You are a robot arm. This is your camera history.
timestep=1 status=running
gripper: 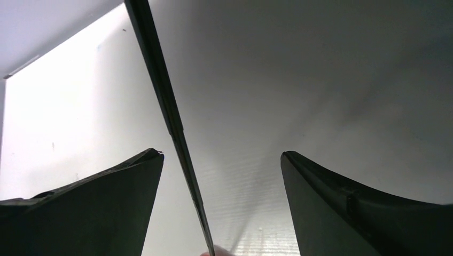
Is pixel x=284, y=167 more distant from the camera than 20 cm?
No.
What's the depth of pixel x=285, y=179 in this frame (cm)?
14.1 cm.
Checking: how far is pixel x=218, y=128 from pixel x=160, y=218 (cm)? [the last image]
17.7 cm.
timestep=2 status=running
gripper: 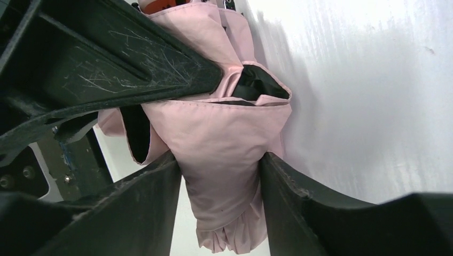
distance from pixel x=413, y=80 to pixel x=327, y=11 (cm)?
5.8 cm.
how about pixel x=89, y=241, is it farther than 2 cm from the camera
Yes.
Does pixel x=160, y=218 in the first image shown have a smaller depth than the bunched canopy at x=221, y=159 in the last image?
No.
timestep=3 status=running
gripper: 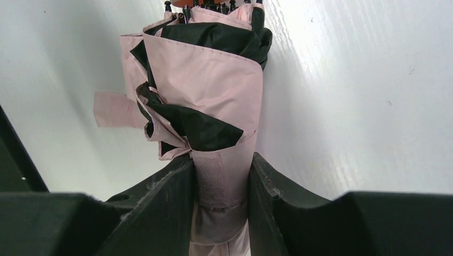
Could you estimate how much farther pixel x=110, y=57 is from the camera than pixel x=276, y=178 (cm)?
8.6 cm.
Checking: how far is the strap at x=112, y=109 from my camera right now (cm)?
19.3 cm.
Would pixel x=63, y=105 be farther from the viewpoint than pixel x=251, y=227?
Yes.
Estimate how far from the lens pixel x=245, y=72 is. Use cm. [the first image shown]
35.1 cm.
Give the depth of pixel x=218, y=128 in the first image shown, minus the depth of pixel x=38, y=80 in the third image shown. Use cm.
15.6 cm.
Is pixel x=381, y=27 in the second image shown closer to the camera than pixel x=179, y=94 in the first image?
Yes.
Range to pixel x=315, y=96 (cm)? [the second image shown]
14.3 cm.
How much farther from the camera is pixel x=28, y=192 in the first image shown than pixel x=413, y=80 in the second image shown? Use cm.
45.2 cm.
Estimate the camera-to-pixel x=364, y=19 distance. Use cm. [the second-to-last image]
12.0 cm.
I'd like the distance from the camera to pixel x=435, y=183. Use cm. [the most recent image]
15.3 cm.
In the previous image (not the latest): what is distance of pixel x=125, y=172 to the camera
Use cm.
26.4 cm.
